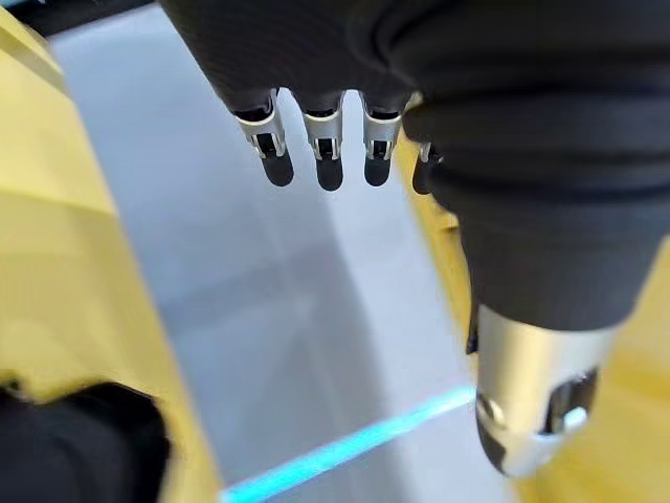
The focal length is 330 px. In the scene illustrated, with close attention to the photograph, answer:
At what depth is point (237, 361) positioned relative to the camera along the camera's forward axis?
67.9 centimetres

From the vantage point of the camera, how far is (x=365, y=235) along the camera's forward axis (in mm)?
706

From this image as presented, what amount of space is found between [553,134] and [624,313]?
0.041 metres

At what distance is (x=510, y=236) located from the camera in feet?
0.199

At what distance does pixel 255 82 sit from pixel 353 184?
629mm

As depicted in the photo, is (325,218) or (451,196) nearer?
(451,196)

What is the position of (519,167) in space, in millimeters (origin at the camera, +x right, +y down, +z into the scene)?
(29, -17, 54)

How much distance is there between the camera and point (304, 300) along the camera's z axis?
69.4cm

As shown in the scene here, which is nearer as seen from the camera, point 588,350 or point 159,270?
point 588,350

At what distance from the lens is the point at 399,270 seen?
712mm

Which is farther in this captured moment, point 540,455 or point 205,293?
point 205,293

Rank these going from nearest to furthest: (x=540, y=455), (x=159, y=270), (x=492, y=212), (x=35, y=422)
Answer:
(x=492, y=212)
(x=540, y=455)
(x=35, y=422)
(x=159, y=270)

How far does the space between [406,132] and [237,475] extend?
2.544 feet

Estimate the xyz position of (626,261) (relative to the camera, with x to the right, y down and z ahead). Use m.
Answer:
(0.049, -0.002, 0.057)

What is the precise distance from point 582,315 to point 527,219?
2.4cm

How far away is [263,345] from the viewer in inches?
27.08

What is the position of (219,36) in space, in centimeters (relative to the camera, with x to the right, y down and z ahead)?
(-2.8, -5.3, 7.5)

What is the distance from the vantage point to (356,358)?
0.705 metres

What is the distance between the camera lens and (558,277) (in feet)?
0.198

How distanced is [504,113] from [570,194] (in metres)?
0.016

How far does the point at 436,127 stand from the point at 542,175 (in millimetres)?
21

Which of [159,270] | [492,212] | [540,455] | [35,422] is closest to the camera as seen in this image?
[492,212]

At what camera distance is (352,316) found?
0.704 m
